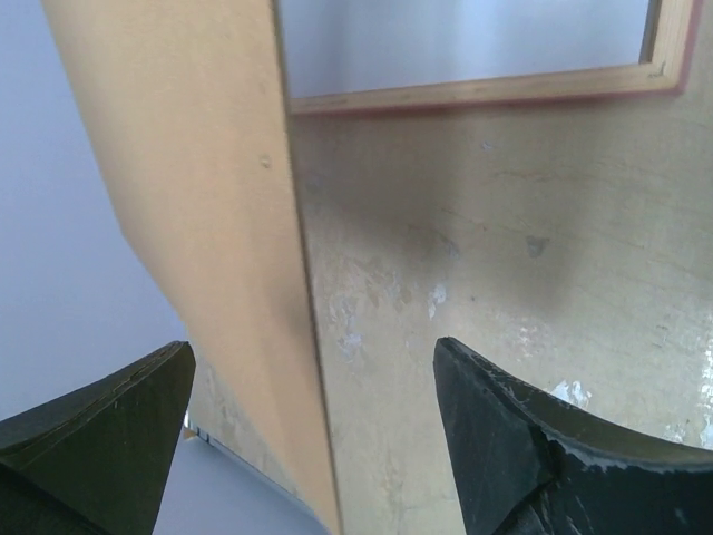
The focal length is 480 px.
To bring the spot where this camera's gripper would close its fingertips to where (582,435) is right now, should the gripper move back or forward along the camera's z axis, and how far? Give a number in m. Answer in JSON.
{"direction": "back", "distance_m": 0.066}

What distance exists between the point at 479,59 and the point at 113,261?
1.793 feet

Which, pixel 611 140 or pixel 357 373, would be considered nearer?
pixel 611 140

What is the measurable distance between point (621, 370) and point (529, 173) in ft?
0.481

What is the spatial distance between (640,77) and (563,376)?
19.8 cm

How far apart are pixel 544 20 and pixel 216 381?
22.50 inches

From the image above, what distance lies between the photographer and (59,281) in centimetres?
61.4

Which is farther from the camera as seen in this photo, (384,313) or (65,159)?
(65,159)

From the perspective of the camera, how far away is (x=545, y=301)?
34.7 cm

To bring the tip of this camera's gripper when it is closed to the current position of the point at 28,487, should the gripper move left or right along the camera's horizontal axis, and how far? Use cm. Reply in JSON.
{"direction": "left", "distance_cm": 3.3}

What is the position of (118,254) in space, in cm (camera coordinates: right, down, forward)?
(-33.7, -1.8, 66.2)

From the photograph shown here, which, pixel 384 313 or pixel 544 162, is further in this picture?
pixel 384 313

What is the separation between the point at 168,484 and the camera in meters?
0.672

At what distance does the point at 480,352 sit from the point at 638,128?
7.52 inches

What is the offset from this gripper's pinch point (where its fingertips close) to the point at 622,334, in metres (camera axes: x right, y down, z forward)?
(0.186, 0.018, 0.168)

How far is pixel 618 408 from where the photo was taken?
32.1 centimetres

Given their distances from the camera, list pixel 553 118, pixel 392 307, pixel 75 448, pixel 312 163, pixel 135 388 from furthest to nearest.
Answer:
pixel 312 163 > pixel 392 307 > pixel 553 118 > pixel 135 388 > pixel 75 448

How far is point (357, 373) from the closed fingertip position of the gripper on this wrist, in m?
0.343

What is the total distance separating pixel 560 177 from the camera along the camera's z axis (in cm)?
33.2

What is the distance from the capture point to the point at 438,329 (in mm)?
410

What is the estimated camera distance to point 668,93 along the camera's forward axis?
286mm

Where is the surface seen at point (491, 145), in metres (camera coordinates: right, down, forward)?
(0.101, -0.091, 0.363)

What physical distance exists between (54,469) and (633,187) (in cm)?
33.0

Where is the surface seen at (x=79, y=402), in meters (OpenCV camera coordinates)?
(-0.054, 0.026, 0.091)

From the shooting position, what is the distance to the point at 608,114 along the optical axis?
1.013ft

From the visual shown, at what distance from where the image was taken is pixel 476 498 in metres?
0.110

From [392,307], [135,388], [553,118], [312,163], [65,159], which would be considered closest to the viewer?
[135,388]
